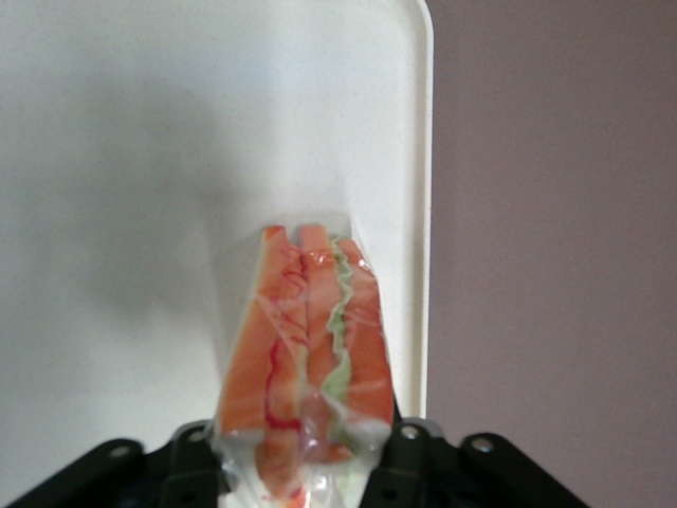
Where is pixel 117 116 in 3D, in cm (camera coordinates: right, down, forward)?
(-10.0, -6.1, 17.9)

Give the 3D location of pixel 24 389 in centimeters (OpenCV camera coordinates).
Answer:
(-14.7, 6.3, 18.6)

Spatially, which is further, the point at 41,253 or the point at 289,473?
the point at 41,253

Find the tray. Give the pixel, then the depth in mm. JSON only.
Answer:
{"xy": [127, 158], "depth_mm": 182}

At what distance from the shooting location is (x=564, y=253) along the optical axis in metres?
0.229

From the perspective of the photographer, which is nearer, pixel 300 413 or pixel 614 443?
pixel 300 413

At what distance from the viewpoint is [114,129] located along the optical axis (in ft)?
0.589

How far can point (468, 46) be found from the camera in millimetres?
204

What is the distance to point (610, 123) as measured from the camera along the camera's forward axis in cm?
22.3

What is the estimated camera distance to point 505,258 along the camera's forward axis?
0.729ft

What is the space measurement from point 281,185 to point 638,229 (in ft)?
0.676

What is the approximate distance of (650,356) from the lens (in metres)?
0.249

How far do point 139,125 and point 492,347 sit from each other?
21.2 cm

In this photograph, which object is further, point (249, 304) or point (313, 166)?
point (313, 166)

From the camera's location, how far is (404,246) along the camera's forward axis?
210 mm

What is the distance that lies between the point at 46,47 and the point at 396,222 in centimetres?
17.3

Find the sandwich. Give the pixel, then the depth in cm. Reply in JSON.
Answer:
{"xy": [307, 350], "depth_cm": 13.9}

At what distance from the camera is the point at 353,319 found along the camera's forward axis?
15.3 cm
